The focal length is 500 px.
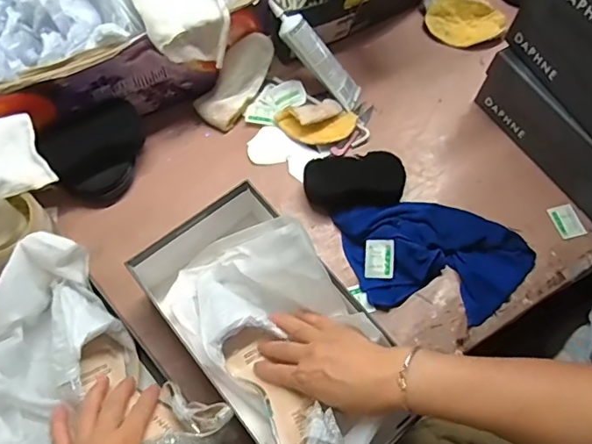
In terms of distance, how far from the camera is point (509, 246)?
610mm

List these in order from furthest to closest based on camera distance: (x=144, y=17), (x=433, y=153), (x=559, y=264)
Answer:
(x=433, y=153)
(x=559, y=264)
(x=144, y=17)

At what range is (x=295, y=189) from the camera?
64.1 cm

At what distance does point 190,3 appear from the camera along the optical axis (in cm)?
56.5

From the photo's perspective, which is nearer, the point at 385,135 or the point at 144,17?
the point at 144,17

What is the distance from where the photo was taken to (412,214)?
60.4 cm

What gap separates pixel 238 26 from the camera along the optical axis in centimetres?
61.8

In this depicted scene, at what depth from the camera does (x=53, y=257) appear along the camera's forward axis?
51.6 cm

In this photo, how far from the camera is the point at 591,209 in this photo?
62.1 centimetres

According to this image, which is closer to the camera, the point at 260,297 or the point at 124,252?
the point at 260,297

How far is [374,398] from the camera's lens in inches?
16.57

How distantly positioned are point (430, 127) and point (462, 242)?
0.585 ft

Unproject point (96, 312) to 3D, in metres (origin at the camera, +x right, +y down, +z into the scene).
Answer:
(-0.207, 0.094, 0.517)

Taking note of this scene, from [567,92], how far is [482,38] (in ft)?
0.73

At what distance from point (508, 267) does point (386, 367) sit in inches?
9.93

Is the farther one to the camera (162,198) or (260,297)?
(162,198)

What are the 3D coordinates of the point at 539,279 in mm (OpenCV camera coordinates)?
(293, 69, 595)

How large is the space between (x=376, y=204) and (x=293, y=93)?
199 mm

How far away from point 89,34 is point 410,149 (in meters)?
0.41

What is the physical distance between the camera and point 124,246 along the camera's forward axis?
2.055 ft

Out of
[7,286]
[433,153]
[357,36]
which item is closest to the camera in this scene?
[7,286]

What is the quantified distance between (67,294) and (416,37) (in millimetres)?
596

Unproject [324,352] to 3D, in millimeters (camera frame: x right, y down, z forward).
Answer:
(26, 122, 464)
